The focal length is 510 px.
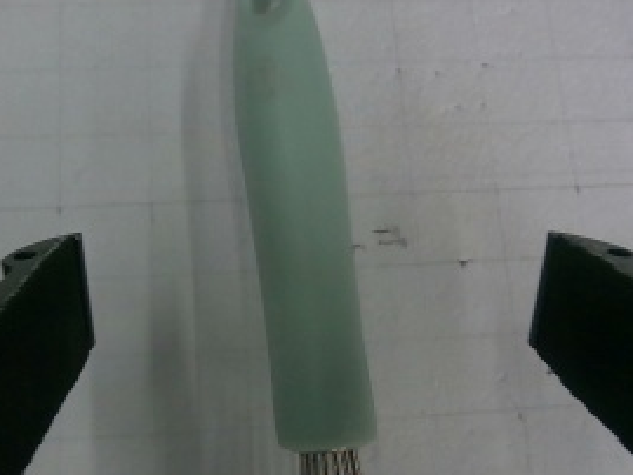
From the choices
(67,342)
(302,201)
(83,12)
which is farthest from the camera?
(83,12)

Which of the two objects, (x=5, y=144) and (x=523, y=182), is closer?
(x=5, y=144)

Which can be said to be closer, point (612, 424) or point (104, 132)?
point (612, 424)

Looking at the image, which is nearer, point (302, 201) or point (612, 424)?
point (612, 424)

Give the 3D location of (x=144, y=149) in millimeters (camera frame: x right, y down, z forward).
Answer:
(-47, -24, 135)

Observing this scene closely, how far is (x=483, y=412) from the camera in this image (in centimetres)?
13.9

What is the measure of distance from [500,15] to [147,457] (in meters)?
0.159

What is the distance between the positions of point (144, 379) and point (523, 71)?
137 millimetres

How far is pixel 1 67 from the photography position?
0.435 feet

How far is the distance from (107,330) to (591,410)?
0.348 feet

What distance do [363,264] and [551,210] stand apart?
2.20 inches

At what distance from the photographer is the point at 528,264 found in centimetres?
14.7

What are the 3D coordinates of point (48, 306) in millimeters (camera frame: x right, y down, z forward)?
(-44, 11, 79)

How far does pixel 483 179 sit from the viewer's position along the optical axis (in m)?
0.149

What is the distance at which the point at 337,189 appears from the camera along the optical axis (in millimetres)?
121

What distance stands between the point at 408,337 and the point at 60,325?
8.8cm

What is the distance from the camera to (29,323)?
0.073 m

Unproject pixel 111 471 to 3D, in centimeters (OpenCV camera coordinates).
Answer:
(-5.1, 5.8, 12.2)

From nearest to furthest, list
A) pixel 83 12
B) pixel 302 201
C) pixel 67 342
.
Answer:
pixel 67 342 → pixel 302 201 → pixel 83 12

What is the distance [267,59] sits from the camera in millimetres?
124

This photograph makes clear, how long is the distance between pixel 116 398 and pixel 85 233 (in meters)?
0.043

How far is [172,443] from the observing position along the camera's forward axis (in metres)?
0.125

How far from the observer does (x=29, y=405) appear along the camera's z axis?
0.071 metres
